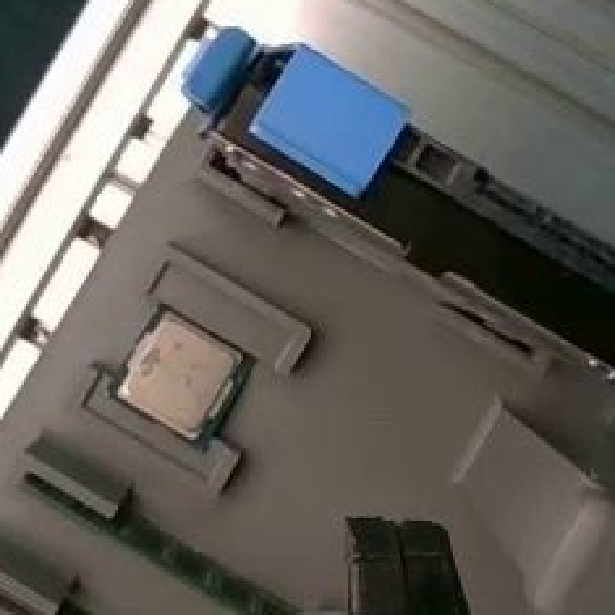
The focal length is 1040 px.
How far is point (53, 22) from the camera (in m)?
1.185
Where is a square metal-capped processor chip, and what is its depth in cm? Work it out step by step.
Location: (179, 375)
Edges: (134, 348), (224, 402)
Size in the image = √((224 - 134)² + (402 - 348)²) = 105 px
Real size ≈ 3.5 cm
Distance = focal length · real size / size in the image = 1040 · 3.5 / 105 = 34.7 cm
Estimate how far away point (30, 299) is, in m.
0.359
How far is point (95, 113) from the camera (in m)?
0.364
